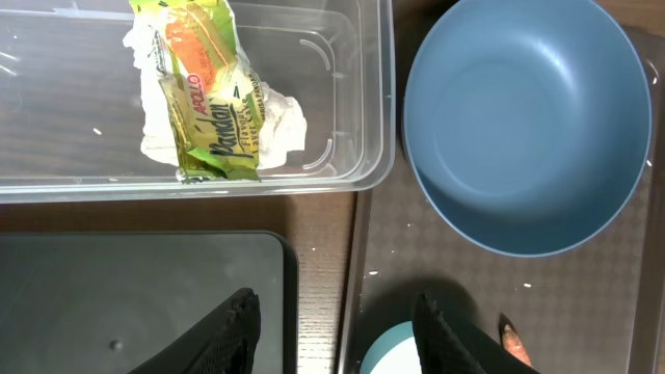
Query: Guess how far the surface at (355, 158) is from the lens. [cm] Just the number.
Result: 27.4
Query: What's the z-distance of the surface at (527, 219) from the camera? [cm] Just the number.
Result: 28.8
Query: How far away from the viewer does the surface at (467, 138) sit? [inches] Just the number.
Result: 11.5
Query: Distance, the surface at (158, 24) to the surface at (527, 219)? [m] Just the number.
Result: 0.313
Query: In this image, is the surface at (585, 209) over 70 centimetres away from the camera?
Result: no
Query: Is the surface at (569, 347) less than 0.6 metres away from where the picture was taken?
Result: yes
